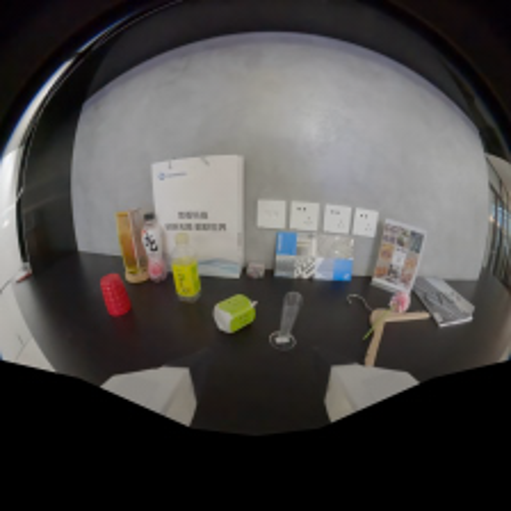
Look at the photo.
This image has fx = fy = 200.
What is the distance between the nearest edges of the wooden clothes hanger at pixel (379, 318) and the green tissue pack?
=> 8.4 inches
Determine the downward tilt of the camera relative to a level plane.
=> 22 degrees
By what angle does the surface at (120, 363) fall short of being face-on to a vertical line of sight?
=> 0 degrees
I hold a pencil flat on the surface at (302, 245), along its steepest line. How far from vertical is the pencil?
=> 20 degrees
